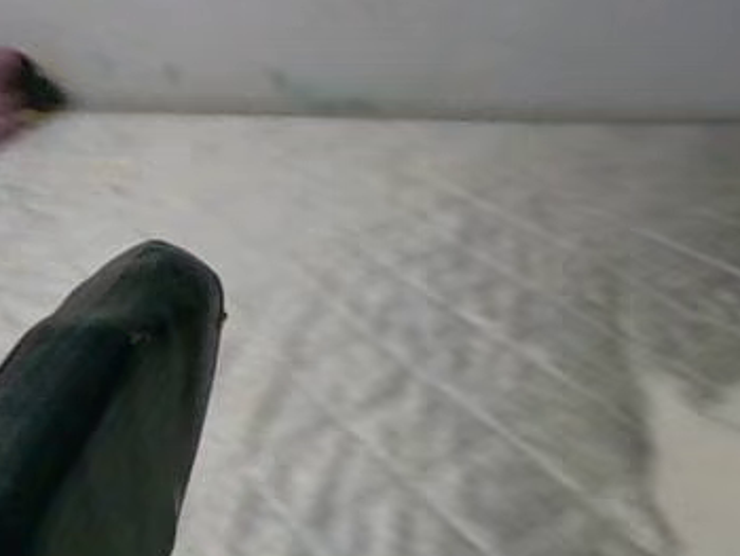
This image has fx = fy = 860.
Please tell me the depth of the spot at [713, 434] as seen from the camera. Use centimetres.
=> 58.3 cm
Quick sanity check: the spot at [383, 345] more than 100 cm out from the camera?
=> No
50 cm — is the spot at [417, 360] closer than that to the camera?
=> No
